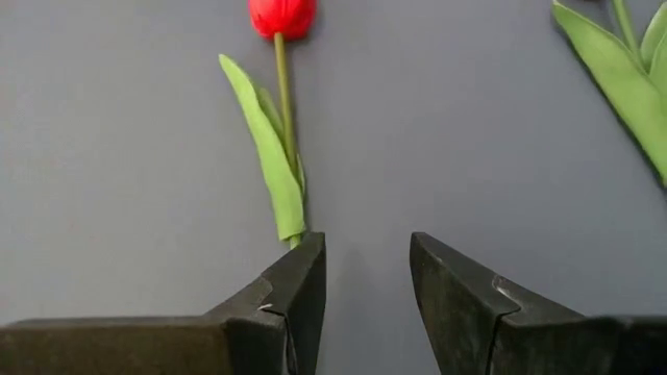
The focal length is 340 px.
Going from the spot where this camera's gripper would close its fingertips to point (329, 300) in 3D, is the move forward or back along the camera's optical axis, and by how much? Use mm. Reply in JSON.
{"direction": "forward", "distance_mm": 28}

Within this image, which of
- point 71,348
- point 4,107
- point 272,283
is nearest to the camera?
point 71,348

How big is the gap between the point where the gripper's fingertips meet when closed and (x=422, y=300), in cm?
2.4

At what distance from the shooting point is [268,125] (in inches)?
6.00

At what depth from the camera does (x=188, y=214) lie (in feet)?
0.493

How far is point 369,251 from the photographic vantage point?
143 millimetres

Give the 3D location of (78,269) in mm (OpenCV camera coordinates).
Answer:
(-111, 34, 143)

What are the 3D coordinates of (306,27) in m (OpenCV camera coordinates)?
(-0.015, -0.083, 0.171)

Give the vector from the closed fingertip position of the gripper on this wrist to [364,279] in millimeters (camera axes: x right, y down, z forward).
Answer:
(1, 18, 30)

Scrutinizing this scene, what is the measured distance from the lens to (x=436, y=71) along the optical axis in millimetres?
173

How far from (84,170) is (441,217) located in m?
0.167

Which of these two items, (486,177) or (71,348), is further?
(486,177)

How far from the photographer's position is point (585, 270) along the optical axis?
139 mm

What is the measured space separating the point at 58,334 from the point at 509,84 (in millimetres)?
190

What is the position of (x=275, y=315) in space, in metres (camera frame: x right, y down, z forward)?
(-0.011, 0.021, 0.058)

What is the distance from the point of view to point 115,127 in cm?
16.6

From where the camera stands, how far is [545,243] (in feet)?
0.470

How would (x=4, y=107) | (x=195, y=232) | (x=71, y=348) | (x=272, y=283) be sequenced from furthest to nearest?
(x=4, y=107) > (x=195, y=232) > (x=272, y=283) > (x=71, y=348)

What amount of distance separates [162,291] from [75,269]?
4.0 centimetres

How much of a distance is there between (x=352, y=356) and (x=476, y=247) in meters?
0.068

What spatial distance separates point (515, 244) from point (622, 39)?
0.130 m

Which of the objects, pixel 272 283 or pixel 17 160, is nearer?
pixel 272 283

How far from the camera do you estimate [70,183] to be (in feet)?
0.513

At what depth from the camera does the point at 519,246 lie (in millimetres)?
143

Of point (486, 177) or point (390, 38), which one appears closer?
point (486, 177)

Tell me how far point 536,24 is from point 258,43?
5.94 inches

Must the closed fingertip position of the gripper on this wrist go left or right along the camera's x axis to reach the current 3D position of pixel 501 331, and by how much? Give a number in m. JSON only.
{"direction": "right", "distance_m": 0.018}
